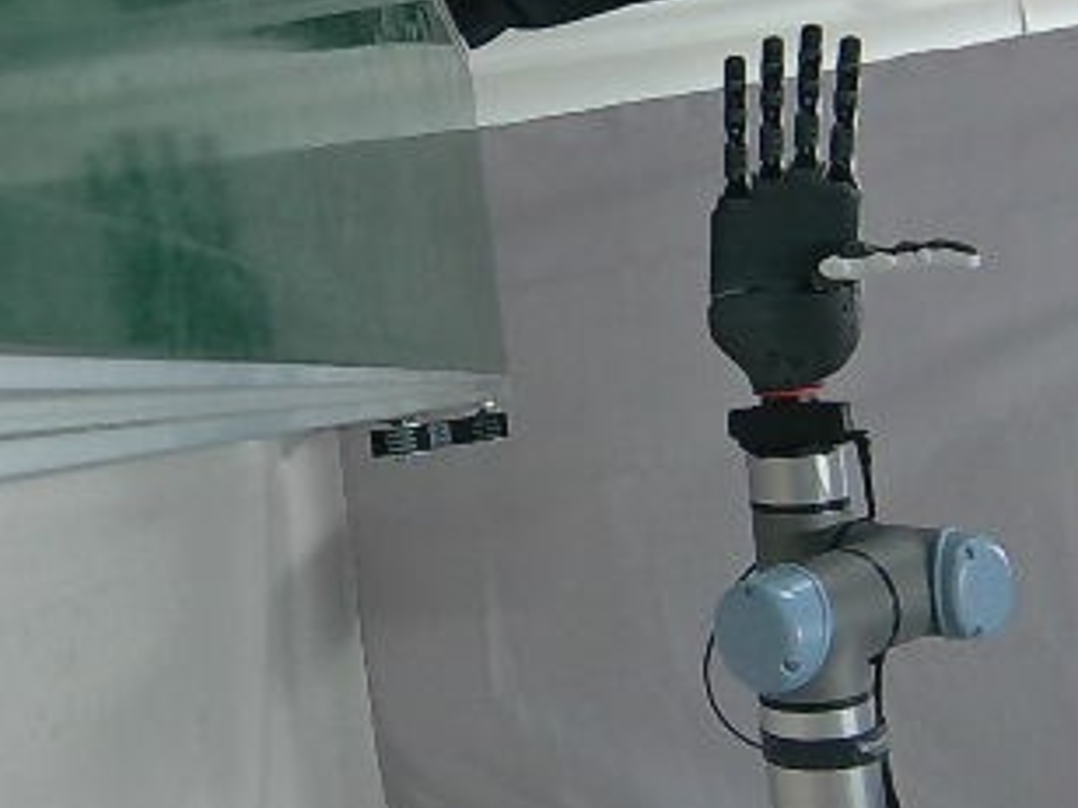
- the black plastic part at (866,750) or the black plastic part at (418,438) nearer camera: the black plastic part at (866,750)
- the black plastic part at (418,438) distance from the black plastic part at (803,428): 11.8 inches
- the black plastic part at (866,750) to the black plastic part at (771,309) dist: 12.7 inches
